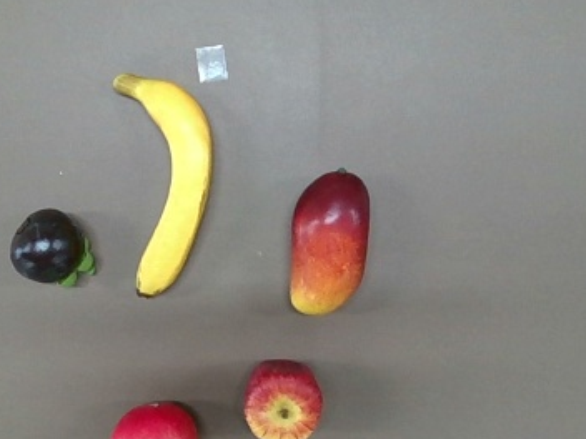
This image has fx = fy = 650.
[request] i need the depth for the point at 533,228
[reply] 22.7 in
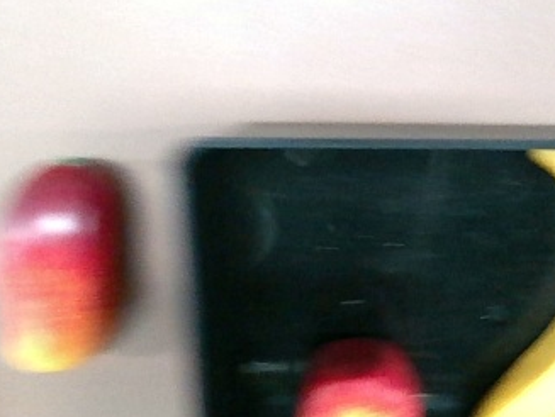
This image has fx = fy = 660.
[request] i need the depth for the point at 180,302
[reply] 15.4 in
